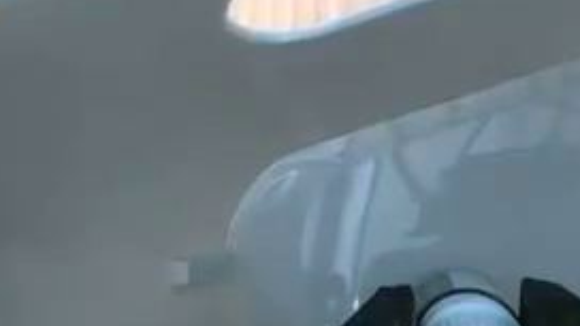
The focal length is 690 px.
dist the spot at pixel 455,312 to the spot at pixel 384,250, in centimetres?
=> 3.2 cm
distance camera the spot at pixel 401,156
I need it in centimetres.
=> 12.0 cm
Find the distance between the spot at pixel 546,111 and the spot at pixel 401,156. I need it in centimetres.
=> 2.6 cm
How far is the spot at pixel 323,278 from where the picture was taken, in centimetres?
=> 12.2 cm
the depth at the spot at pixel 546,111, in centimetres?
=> 11.5 cm
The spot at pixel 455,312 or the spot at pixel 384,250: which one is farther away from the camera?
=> The spot at pixel 384,250
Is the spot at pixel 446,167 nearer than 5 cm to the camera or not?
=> Nope
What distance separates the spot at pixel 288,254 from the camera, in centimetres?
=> 12.3 cm
